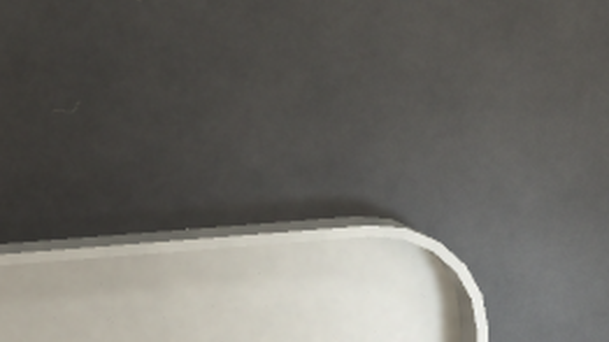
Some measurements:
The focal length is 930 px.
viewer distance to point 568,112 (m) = 0.31
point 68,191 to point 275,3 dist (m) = 0.09
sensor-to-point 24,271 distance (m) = 0.28
